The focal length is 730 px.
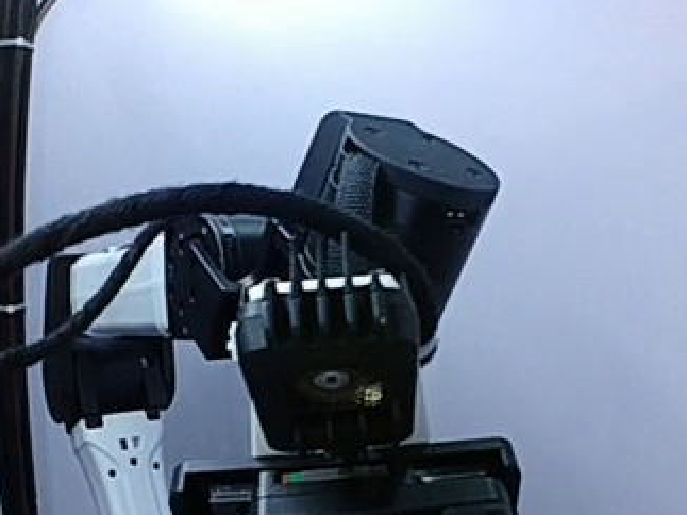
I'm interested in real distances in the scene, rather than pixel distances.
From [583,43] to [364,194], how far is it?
44.3cm

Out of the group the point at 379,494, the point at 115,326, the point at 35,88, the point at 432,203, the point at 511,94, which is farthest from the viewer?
the point at 35,88

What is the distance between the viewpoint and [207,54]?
63.0cm

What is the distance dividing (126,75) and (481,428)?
0.455 metres

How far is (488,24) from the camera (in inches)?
23.59

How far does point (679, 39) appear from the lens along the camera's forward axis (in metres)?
0.579

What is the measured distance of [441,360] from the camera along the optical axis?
630 millimetres

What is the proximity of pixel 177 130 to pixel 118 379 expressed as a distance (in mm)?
254

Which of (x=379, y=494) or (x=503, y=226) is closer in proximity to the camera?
(x=379, y=494)

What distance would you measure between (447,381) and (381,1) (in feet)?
1.110

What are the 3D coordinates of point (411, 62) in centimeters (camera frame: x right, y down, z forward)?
(5.7, -16.7, 61.0)

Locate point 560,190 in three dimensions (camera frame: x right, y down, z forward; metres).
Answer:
(0.185, -0.060, 0.606)

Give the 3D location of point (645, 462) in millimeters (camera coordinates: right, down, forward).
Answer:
(280, 185, 614)

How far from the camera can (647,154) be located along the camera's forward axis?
59.3cm

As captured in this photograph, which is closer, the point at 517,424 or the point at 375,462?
the point at 375,462

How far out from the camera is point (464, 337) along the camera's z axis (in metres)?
0.626

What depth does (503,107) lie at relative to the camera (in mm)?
605

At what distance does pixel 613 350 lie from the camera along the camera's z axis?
61.1cm

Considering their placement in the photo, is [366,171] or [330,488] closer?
[330,488]

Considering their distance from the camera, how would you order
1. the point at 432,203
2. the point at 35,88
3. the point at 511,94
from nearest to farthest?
the point at 432,203 < the point at 511,94 < the point at 35,88

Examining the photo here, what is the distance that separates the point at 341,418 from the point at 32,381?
1.995 ft

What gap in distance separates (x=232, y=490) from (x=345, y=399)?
2.06 inches

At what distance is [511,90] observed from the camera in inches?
23.74
